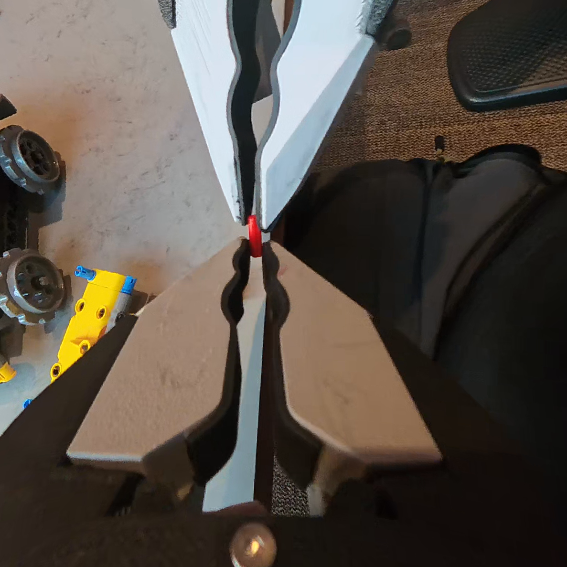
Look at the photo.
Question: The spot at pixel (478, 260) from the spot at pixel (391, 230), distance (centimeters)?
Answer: 5.7 centimeters.

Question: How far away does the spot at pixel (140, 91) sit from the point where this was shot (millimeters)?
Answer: 241 millimeters.

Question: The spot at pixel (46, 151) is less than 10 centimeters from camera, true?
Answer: Nope.

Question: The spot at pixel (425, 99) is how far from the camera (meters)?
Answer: 0.961 meters.

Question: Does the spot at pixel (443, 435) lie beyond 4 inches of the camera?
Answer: Nope.

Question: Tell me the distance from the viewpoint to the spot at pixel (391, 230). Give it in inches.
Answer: 10.7 inches.

